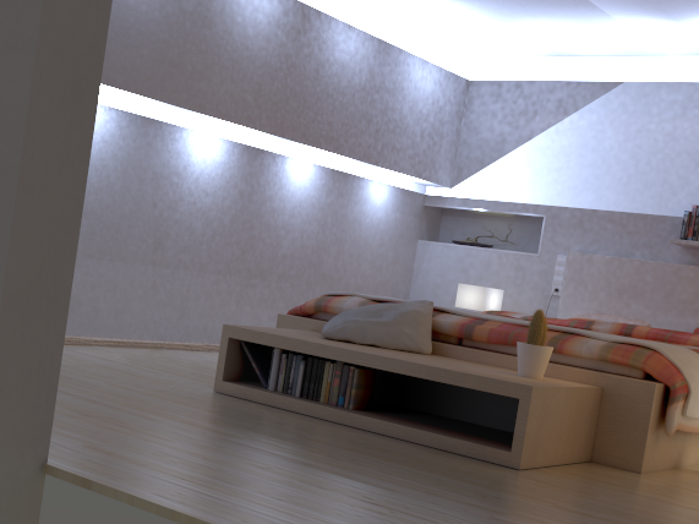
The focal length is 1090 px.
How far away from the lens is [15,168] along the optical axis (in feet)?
8.56

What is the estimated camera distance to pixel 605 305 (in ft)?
24.7

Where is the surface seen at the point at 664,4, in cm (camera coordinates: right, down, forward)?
(177, -145, 637)

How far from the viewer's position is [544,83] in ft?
26.5

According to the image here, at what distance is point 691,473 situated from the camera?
4.57m

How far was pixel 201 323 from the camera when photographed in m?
6.63

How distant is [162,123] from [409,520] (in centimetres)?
389

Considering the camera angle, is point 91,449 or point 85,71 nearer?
point 85,71

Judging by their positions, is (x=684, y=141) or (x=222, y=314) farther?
(x=684, y=141)

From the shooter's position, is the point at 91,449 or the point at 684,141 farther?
the point at 684,141

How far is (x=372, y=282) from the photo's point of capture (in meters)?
8.11

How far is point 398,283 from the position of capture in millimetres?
8396

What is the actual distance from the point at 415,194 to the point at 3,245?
6.00 metres

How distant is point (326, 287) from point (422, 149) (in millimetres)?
1275

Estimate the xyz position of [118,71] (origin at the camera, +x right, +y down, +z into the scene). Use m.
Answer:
(-1.19, -0.98, 5.58)

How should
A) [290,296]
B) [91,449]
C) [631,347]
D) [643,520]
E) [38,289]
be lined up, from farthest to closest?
[290,296]
[631,347]
[643,520]
[91,449]
[38,289]

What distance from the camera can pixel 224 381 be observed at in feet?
15.6

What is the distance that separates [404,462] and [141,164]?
3.01 meters

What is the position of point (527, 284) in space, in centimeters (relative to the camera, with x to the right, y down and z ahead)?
(128, 17, 799)

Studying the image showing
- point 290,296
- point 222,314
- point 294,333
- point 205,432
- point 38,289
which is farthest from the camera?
point 290,296

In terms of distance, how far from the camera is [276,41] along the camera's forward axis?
656 centimetres

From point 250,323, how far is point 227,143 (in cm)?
119

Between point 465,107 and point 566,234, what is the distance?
1.31 meters
